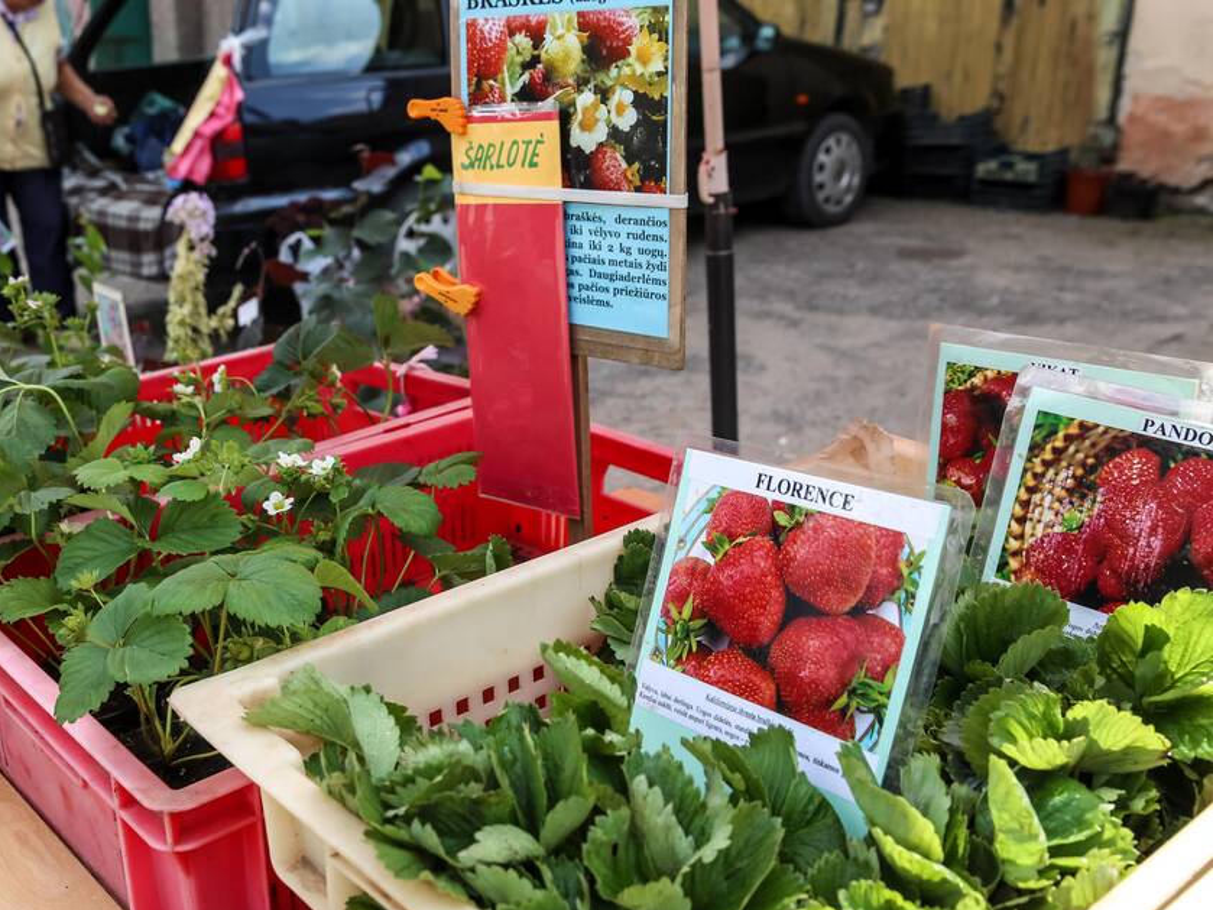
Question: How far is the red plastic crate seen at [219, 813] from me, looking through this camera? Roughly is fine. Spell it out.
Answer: one thousand one hundred seven millimetres

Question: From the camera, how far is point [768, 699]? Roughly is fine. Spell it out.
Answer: one thousand forty-seven millimetres

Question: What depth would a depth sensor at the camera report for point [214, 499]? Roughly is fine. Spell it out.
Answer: one thousand two hundred ninety-three millimetres

